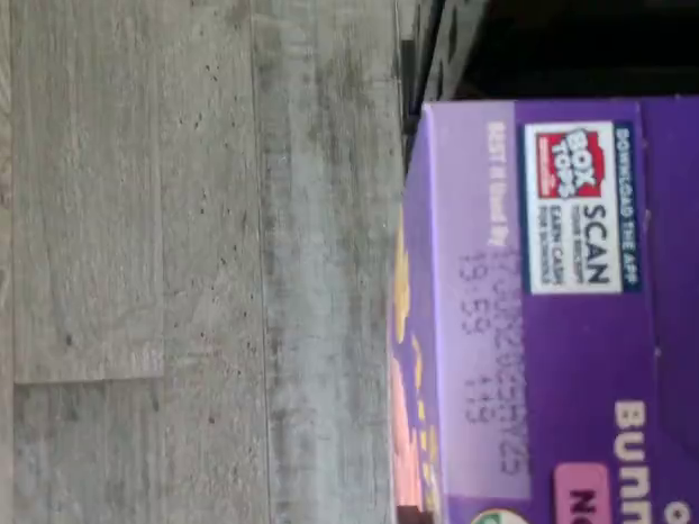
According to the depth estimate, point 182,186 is 0.398 m from the camera.
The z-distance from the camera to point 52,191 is 0.399 m.
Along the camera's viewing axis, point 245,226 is 0.395 m out.
